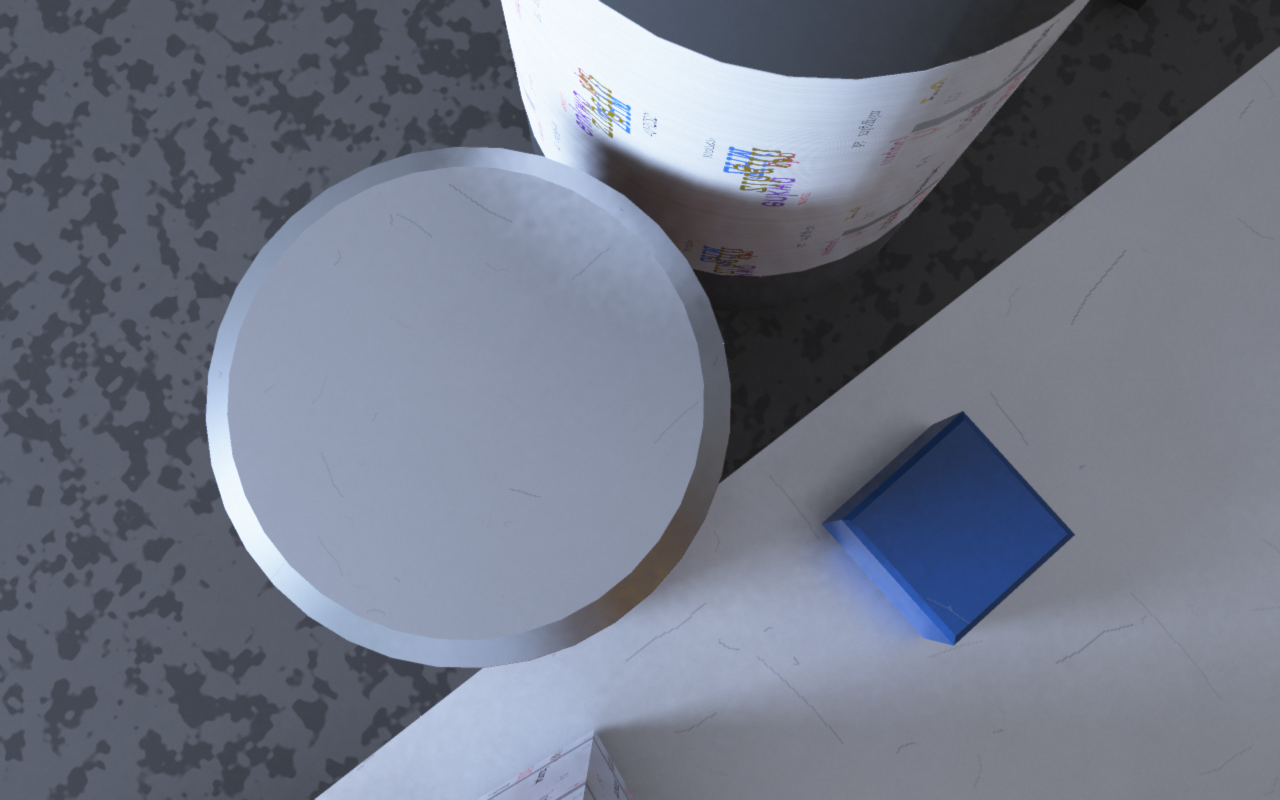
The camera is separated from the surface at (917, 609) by 289 millimeters.
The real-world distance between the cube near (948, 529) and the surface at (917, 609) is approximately 17 millimeters.
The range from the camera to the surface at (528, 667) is 312 millimeters.
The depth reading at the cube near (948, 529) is 285 millimeters.
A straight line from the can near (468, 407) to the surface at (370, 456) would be 15 millimeters long.
